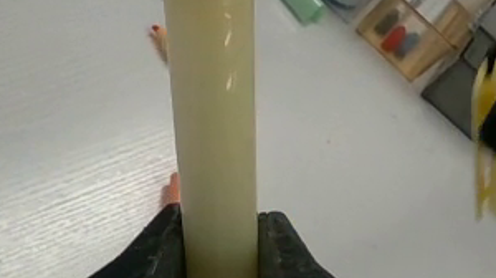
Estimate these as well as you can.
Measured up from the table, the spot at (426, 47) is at 2.8cm.
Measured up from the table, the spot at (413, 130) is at 0.0cm.
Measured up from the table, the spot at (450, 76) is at 3.6cm.
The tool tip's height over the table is 26.7cm.
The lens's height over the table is 39.6cm.
